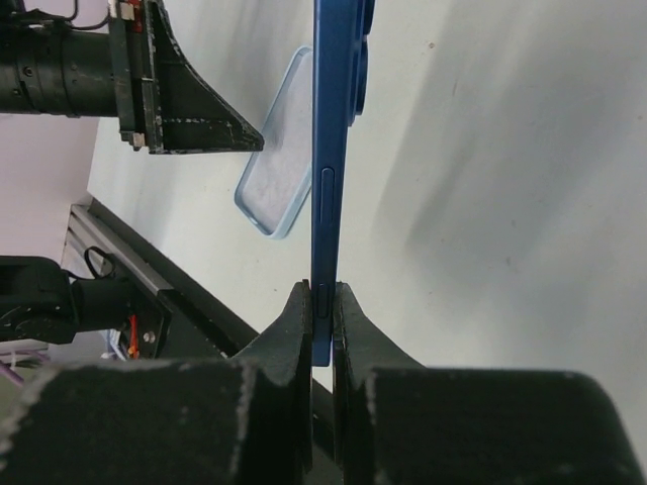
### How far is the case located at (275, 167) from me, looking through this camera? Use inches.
Roughly 13 inches from the viewpoint.

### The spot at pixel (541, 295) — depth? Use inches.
That's 8 inches.

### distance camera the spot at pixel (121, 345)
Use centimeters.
Looks like 53 centimeters.

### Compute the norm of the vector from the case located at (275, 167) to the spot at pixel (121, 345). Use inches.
About 14 inches apart.

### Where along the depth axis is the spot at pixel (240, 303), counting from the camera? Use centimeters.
That's 37 centimeters.

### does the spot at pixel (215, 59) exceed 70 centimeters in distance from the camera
nope

